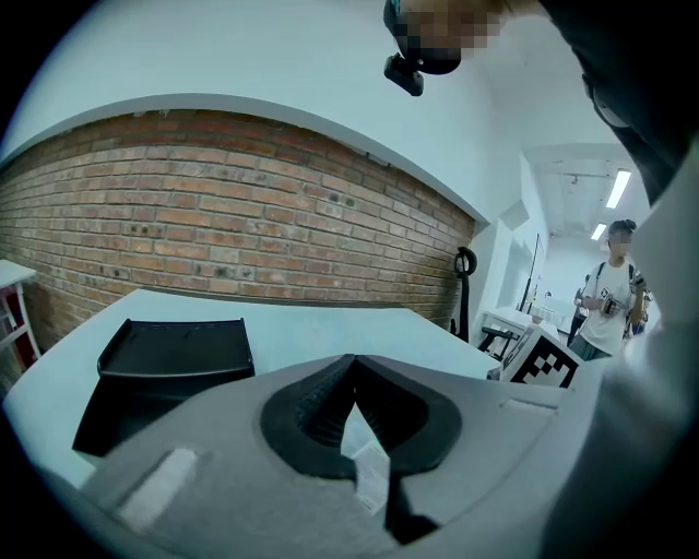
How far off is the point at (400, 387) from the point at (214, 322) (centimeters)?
35.1
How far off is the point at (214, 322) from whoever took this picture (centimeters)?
26.0
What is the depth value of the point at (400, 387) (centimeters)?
6.1
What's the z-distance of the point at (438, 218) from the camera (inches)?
35.3
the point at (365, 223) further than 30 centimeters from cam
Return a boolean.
true
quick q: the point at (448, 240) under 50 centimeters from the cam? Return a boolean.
false
